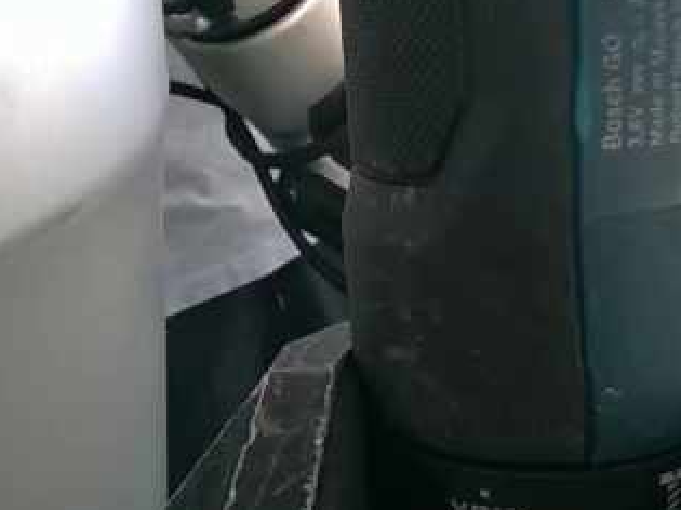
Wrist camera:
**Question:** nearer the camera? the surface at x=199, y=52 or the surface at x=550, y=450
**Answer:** The surface at x=550, y=450.

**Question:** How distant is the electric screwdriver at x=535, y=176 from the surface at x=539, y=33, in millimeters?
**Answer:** Roughly 11 mm.

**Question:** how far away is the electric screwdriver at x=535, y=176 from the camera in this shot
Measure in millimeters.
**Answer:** Roughly 65 mm.

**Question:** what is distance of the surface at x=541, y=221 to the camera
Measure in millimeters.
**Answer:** Roughly 66 mm.

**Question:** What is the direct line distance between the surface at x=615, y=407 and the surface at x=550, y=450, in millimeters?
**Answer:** Roughly 7 mm.

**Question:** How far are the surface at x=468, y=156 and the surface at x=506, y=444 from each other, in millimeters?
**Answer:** Roughly 25 mm.

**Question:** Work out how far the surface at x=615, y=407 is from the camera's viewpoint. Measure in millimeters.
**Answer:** Roughly 69 mm.

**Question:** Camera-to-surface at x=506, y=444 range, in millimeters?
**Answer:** Roughly 71 mm.

